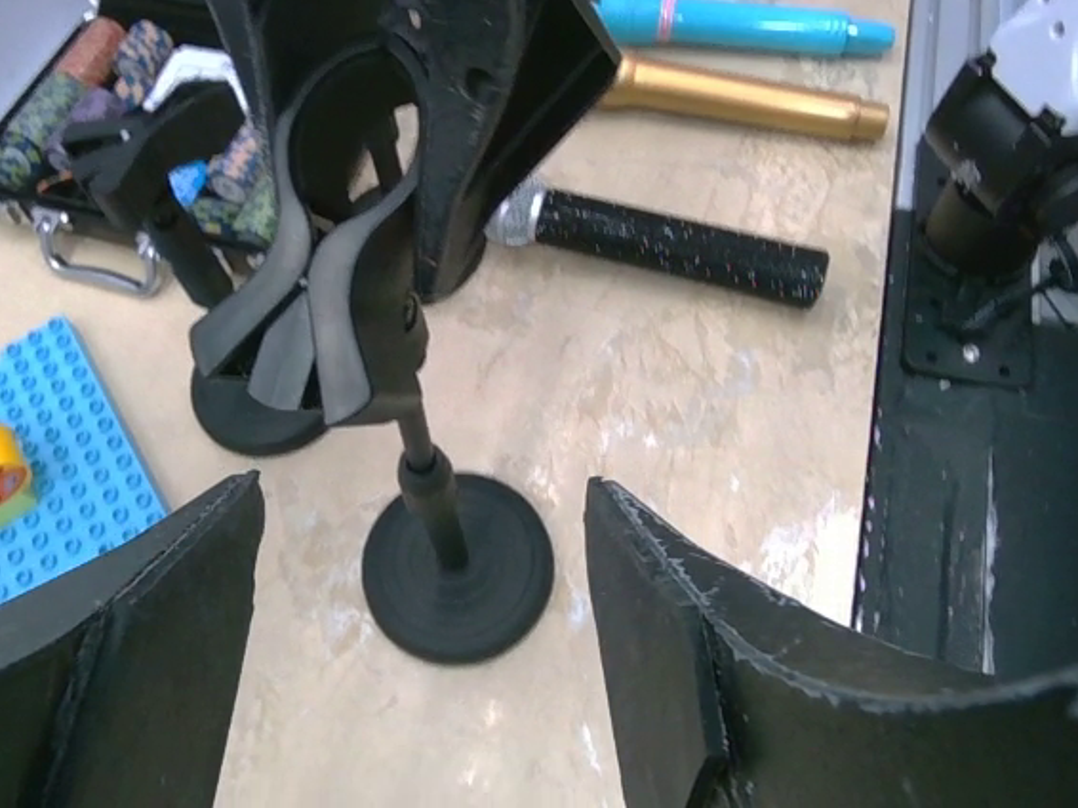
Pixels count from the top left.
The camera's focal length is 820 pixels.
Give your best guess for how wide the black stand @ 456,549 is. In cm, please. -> About 10.9 cm
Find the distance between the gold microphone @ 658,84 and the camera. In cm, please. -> About 60.4 cm
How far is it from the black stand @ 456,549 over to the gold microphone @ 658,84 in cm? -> About 37.8 cm
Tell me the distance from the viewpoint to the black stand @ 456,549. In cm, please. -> About 43.5 cm
